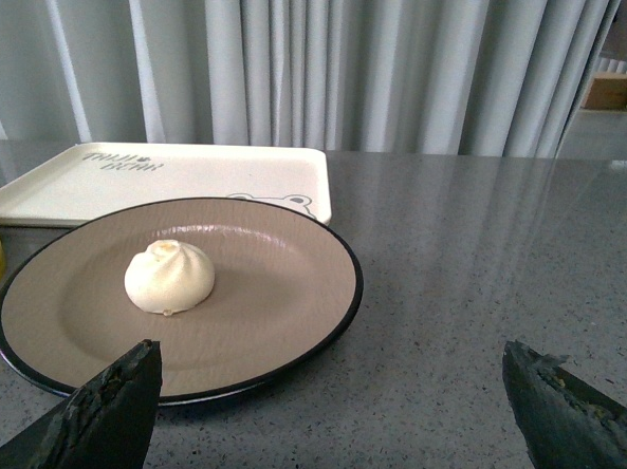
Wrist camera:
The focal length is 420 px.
Does the beige plate at (x=284, y=296) appear on the right-hand side relative to the gripper?
No
What advance is still needed to bring the fingertips level with the beige plate at (x=284, y=296)? I need it in cm. Just the number.
16.4
